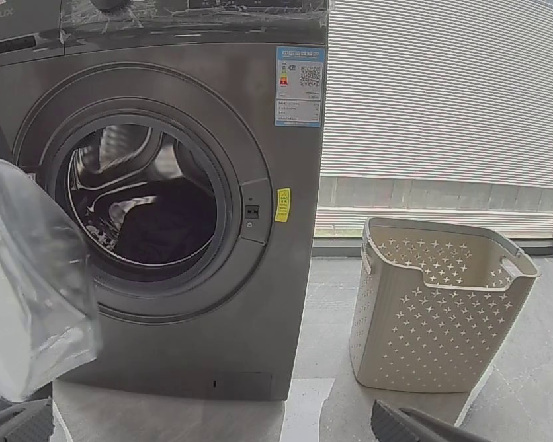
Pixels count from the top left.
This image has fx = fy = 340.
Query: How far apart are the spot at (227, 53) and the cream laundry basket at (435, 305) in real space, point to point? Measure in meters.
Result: 0.603
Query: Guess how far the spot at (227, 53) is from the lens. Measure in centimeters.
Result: 43.6
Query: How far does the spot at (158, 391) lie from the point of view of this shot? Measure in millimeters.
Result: 683
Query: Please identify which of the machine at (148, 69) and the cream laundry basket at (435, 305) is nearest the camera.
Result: machine
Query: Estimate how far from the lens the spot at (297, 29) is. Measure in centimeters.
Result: 43.1
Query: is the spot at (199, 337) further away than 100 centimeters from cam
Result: No.
